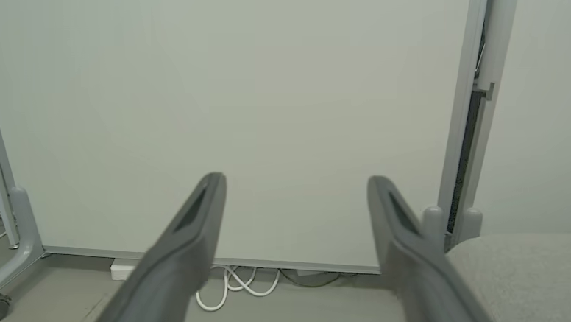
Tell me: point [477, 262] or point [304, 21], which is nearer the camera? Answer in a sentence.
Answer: That's point [477, 262].
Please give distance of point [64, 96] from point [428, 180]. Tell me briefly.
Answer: About 76.9 centimetres, straight-line.
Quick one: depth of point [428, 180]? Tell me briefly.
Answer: 72.0 centimetres.
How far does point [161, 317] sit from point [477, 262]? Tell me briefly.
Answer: roughly 44.5 centimetres
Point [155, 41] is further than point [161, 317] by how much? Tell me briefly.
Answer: Just about 62.5 centimetres.
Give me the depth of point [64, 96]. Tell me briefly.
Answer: 75.5 centimetres from the camera.
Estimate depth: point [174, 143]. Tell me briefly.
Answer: Maybe 76.0 centimetres.
